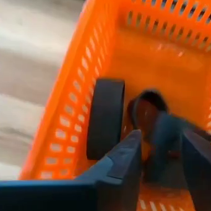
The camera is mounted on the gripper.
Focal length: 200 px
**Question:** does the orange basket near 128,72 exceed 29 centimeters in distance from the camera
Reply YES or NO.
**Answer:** NO

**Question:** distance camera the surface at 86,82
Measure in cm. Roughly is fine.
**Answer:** 13

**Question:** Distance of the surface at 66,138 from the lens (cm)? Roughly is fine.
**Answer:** 12

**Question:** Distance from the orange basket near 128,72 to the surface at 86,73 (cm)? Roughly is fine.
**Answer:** 5

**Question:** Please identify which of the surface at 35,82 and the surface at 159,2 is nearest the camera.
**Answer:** surface at 159,2

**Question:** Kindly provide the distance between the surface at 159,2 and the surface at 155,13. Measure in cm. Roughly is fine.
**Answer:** 1

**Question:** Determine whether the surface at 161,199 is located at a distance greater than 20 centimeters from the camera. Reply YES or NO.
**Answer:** NO

